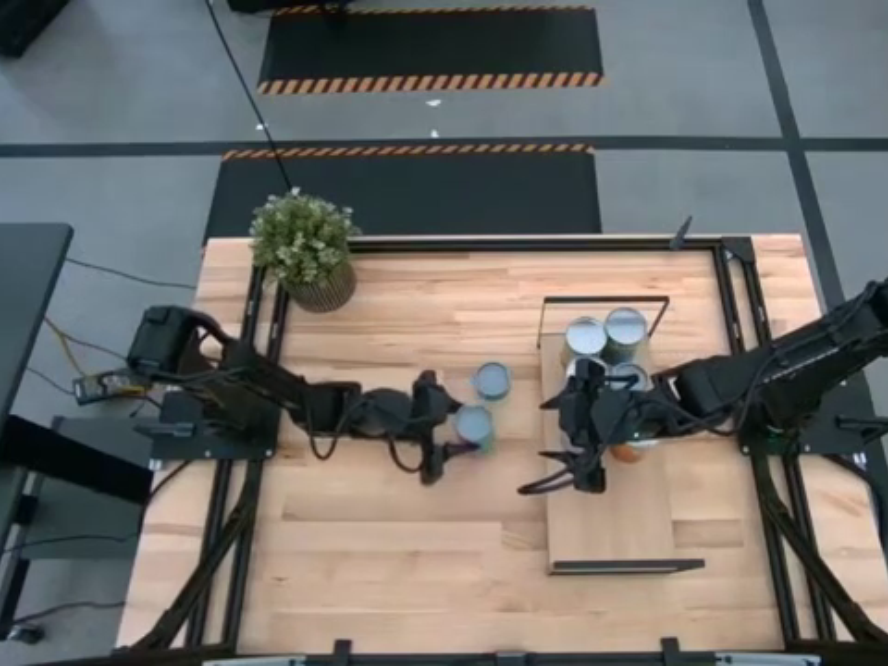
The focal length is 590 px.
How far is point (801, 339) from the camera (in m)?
0.673
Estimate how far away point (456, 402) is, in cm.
97.5
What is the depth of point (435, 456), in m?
0.889
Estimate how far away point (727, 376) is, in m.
0.692
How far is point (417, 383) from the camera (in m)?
0.899
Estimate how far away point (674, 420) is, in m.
0.695
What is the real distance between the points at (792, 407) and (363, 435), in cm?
64.3
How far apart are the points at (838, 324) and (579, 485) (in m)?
0.361
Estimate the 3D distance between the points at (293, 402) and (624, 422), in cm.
43.7
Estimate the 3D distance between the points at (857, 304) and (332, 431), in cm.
68.8
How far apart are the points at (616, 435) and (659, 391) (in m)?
0.082
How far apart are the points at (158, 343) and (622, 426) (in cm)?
53.7
